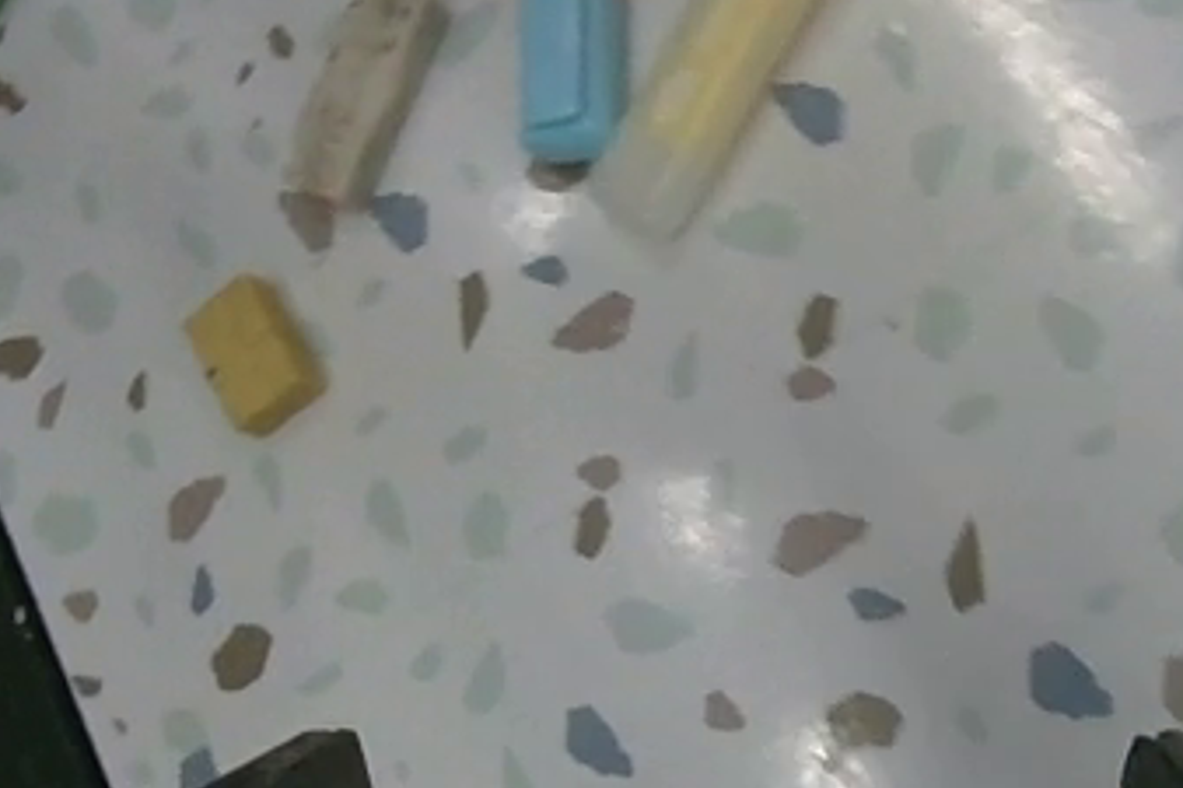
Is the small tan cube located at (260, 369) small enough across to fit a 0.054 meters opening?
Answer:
Yes.
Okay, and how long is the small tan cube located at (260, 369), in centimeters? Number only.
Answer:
3.5
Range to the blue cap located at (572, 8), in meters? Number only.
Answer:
0.301
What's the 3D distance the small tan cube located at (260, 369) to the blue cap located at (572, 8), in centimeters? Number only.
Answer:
11.0
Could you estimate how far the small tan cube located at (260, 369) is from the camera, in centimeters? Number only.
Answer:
32.5
